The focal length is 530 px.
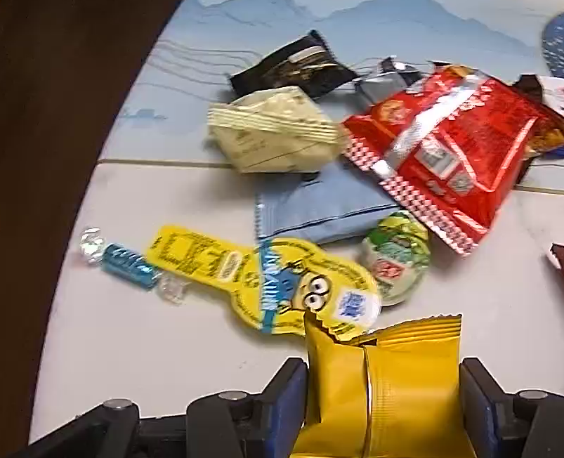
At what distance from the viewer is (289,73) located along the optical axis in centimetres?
32.2

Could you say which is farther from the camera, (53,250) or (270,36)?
(53,250)

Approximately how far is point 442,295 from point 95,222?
7.90 inches

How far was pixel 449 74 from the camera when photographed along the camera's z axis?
0.284 metres

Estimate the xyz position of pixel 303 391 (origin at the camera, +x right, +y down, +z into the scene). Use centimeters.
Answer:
(0.5, 4.4, 13.8)

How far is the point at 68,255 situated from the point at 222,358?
0.112 meters

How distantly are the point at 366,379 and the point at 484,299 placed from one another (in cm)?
14.7

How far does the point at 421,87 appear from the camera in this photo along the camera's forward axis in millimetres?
281

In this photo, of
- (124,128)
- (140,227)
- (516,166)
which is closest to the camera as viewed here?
(516,166)

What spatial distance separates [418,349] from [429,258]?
139mm

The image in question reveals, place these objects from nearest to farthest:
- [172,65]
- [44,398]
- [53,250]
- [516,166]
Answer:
1. [44,398]
2. [516,166]
3. [172,65]
4. [53,250]

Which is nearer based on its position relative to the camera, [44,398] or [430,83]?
[44,398]

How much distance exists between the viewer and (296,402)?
12.8cm

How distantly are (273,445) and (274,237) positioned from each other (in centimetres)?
18.4

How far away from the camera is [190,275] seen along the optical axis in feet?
0.865

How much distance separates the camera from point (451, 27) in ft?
1.323

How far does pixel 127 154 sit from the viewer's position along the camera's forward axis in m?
0.329

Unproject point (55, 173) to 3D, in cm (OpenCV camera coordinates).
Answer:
(-61.9, -14.9, 133.0)

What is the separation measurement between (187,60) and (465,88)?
0.209 m

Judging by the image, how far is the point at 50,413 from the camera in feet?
0.767

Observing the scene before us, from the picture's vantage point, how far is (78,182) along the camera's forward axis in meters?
1.312

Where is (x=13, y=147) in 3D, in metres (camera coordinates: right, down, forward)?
(-0.798, -0.239, 1.395)

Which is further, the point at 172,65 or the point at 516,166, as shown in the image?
the point at 172,65
